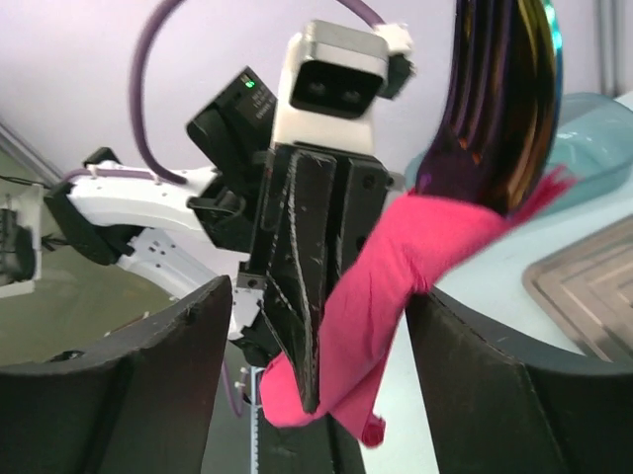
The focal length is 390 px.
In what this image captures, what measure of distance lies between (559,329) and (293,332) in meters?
0.45

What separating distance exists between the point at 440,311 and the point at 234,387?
2.32 inches

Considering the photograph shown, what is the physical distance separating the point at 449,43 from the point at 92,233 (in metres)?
0.65

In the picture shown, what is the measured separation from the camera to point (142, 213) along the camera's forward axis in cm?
40.5

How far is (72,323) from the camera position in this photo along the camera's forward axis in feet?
7.55

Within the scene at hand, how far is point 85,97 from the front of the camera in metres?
0.66

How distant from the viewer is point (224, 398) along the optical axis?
0.281ft

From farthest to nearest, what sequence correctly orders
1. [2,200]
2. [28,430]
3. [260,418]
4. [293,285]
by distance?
[2,200] > [260,418] > [293,285] > [28,430]

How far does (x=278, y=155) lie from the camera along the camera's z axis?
0.661ft

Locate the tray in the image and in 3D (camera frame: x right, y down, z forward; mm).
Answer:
(584, 286), at (355, 64, 516)

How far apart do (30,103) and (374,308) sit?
30.43 inches

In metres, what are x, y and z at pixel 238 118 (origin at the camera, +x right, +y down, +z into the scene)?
(-0.056, -0.082, 0.261)

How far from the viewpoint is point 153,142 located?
72.0cm

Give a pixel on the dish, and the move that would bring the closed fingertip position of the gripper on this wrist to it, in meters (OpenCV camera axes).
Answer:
[593, 128], offset (0.483, -0.212, 0.525)

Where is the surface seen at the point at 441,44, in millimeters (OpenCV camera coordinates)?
(217, -350, 688)

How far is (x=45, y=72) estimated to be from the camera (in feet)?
2.05

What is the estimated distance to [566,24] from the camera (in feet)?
2.27

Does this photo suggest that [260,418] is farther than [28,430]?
Yes

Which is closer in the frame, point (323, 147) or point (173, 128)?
point (323, 147)
